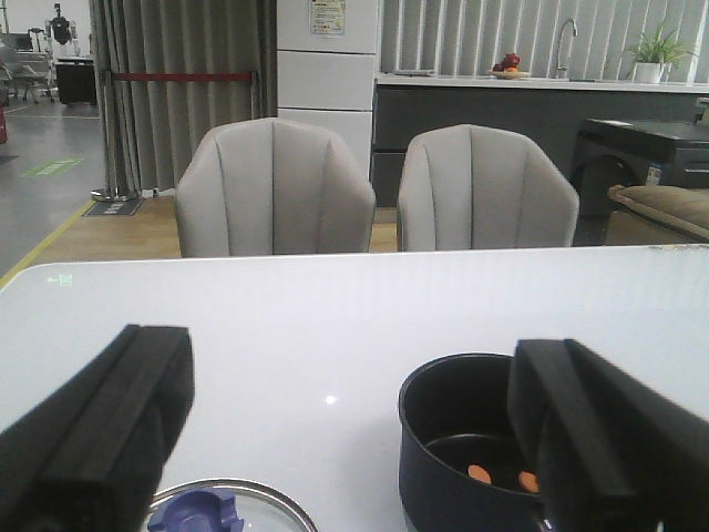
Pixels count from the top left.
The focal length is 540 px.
Work out which of the spot at (670,153) and the spot at (540,255) is closer to the camera. Answer in a sentence. Answer: Measured from the camera, the closer of the spot at (670,153) and the spot at (540,255) is the spot at (540,255).
How far off is the spot at (670,153) from the spot at (105,469)? Measure in cm. Answer in a sentence. Answer: From the spot at (105,469) to the spot at (670,153) it is 230.1 centimeters.
Please estimate how far the spot at (415,200) lies from the spot at (362,472). Measure in cm. Answer in a sentence. Answer: The spot at (415,200) and the spot at (362,472) sit about 97.3 centimeters from each other.
Is the spot at (415,200) or is the spot at (538,453) the farther one from the camera? Answer in a sentence. Answer: Between the spot at (415,200) and the spot at (538,453), the one lying at greater depth is the spot at (415,200).
What distance separates the spot at (105,469) from the camera? Measure in cm. Answer in a sentence. Answer: The range from the camera to the spot at (105,469) is 6.9 centimeters.
What distance is the spot at (289,422) from the camera at? Measure in cm. Answer in a sentence. Answer: The spot at (289,422) appears at a camera distance of 53.0 centimeters.
Please estimate how far the spot at (540,255) lies from the spot at (289,422). Measure in cm. Answer in a sentence. Answer: The direct distance between the spot at (540,255) and the spot at (289,422) works out to 64.9 centimeters.
Say the depth of the spot at (362,472). Measure in cm. Answer in a sentence. Answer: From where the picture was taken, the spot at (362,472) is about 46.9 centimeters away.
